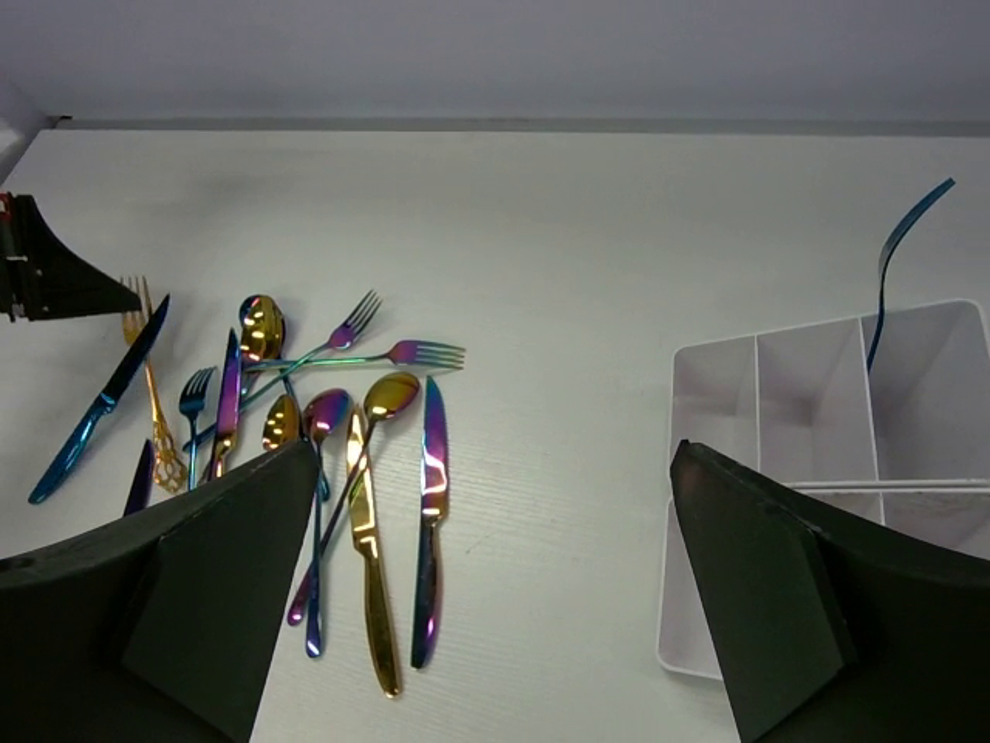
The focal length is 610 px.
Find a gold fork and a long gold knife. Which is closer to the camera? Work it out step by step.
Gold fork: at (170, 471), depth ≈ 51.0 cm
Long gold knife: at (362, 496), depth ≈ 46.0 cm
Depths: 46.0 < 51.0
Closer: long gold knife
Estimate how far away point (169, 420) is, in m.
0.54
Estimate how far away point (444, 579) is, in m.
0.42
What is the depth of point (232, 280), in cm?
59.7
